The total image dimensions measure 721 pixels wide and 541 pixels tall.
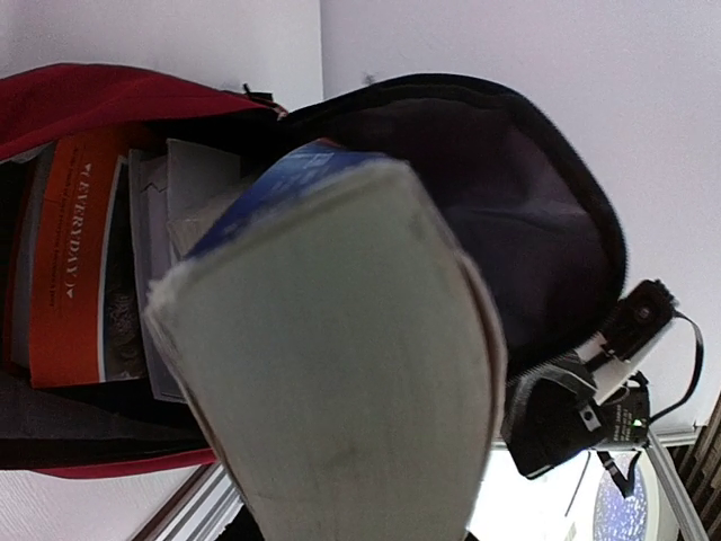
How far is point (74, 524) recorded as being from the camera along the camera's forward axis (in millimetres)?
192

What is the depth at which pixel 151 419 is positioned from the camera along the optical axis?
201mm

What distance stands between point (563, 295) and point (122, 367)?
261mm

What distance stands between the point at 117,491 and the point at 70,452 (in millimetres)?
167

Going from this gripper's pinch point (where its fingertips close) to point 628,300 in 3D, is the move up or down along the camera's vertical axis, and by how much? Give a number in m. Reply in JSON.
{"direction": "up", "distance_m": 0.028}

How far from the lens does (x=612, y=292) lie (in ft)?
0.439

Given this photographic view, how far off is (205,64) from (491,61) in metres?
0.518

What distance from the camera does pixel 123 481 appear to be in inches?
9.89

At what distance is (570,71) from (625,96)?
121 mm

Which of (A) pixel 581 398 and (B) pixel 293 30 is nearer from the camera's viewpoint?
(A) pixel 581 398

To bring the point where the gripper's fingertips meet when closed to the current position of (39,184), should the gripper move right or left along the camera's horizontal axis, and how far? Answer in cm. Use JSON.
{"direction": "left", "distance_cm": 18.0}

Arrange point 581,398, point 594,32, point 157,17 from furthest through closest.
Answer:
point 594,32 > point 157,17 > point 581,398

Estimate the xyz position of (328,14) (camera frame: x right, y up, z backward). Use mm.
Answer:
(-46, 508, -669)

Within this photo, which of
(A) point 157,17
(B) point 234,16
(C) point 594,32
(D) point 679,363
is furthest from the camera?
(D) point 679,363

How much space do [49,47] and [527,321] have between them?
1.104ft

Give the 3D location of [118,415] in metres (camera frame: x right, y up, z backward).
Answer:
(-0.135, -0.088, -0.184)

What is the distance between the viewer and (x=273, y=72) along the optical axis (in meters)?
0.499

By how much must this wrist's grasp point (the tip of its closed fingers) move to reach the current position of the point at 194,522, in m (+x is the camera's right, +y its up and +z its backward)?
(-0.166, -0.221, -0.225)

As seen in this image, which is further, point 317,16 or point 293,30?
point 317,16

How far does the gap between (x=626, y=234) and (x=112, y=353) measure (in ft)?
2.654

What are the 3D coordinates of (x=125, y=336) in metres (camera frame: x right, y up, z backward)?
(-0.152, -0.049, -0.225)

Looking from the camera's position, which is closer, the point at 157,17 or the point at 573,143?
the point at 157,17

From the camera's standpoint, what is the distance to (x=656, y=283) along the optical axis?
191mm

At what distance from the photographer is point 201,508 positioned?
33.5 cm

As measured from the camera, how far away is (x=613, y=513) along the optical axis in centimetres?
215.6

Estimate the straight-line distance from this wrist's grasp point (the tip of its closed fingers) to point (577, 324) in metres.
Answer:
0.114

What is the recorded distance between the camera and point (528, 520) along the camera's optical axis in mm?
3534
